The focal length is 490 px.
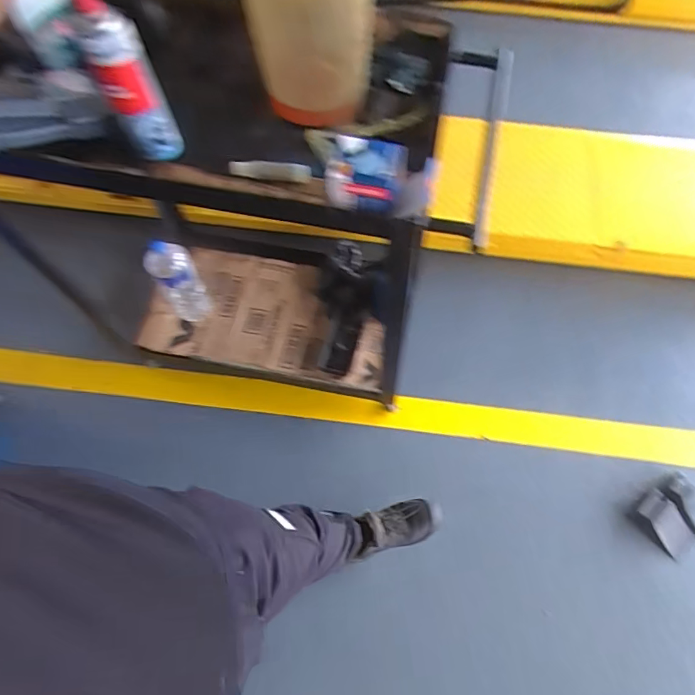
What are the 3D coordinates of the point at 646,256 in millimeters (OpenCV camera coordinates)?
(987, -298, 1576)

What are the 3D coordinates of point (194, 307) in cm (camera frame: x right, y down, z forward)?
(-45.3, -11.5, 150.8)

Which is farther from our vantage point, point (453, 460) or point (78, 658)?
point (453, 460)

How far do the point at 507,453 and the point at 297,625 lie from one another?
75.2cm

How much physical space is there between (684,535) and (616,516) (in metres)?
0.177

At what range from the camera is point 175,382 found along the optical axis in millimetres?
1580

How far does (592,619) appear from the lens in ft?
3.960

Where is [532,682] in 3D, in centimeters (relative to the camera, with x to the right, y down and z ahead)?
(45.8, 83.3, 115.2)

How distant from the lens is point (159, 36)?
0.889 metres

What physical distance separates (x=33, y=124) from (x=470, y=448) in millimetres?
1211

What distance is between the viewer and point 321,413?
4.836 ft

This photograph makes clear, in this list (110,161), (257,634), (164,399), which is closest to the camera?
(257,634)

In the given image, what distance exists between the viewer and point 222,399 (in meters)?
1.528

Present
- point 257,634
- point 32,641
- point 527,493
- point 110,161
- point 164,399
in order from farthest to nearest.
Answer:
point 164,399 → point 527,493 → point 110,161 → point 257,634 → point 32,641

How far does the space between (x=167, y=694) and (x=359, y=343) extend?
1.170 metres

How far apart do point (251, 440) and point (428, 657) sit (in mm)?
770

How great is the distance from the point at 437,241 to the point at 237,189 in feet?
3.230

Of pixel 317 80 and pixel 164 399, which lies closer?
pixel 317 80

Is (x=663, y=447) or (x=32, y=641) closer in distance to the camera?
(x=32, y=641)

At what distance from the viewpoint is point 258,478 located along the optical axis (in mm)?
1465

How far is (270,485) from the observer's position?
1.454m

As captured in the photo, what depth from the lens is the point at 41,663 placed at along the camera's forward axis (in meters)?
0.250

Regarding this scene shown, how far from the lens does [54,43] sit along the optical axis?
854 mm
